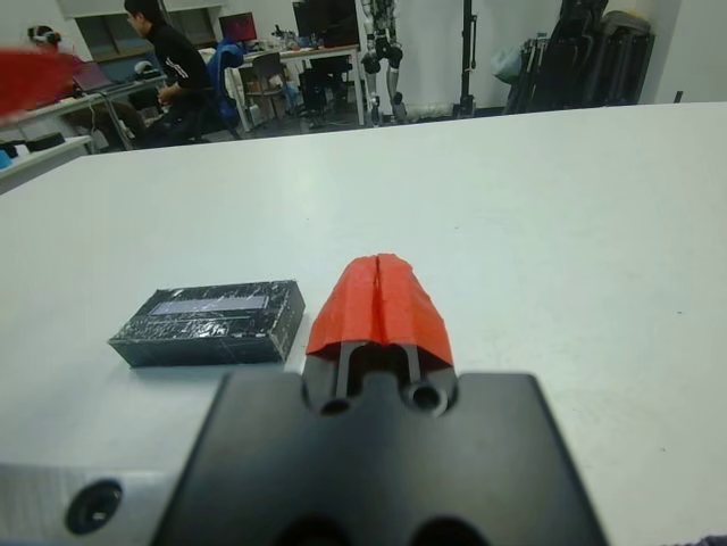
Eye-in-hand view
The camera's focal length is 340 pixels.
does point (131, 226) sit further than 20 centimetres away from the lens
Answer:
Yep
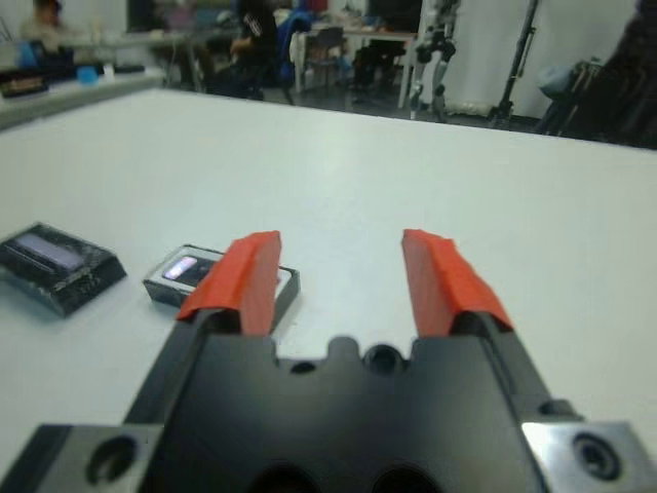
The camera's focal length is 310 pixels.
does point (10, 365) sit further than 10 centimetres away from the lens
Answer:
Yep
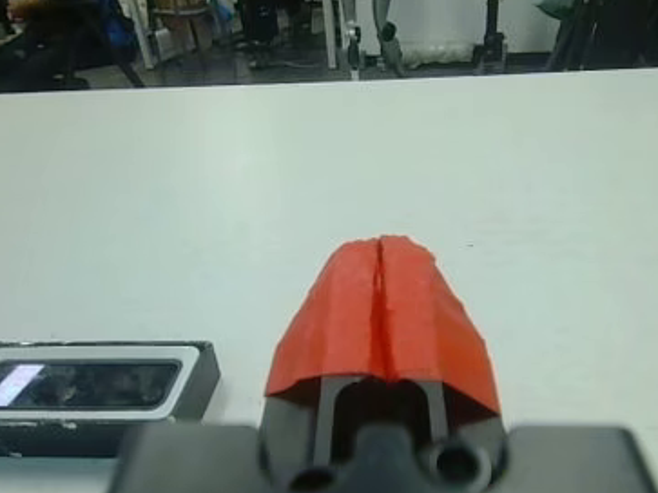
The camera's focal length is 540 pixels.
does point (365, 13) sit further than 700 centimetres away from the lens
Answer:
Nope
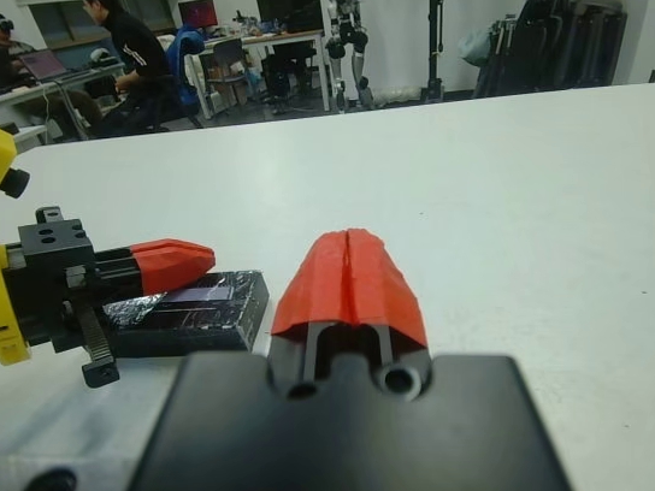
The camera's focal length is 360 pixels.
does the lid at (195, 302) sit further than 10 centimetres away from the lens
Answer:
Yep
